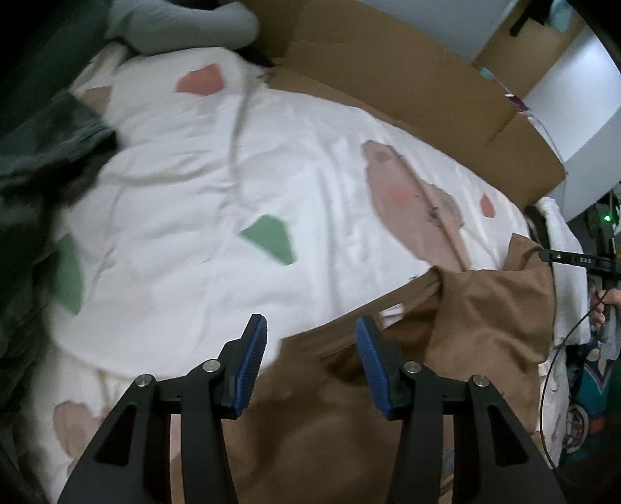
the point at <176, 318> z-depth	16.0 centimetres
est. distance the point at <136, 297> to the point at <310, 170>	21.7 centimetres
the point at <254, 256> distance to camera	20.0 centimetres
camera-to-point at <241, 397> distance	6.6 centimetres
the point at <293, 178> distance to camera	24.5 centimetres
